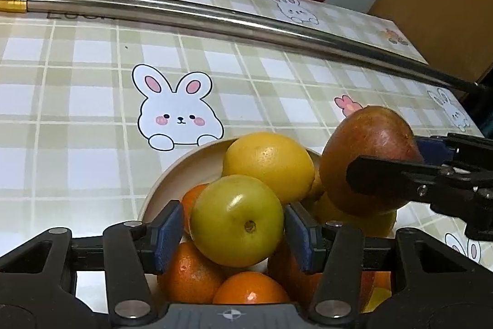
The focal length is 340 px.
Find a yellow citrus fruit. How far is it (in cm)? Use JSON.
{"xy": [268, 166], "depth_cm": 20.6}
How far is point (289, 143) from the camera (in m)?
0.220
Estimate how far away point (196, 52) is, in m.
0.343
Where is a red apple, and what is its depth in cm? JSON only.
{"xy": [366, 134], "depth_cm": 16.9}
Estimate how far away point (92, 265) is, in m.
0.091
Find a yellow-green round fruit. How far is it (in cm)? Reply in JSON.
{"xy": [237, 221], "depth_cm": 14.1}
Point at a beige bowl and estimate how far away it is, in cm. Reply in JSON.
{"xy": [189, 166], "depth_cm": 21.8}
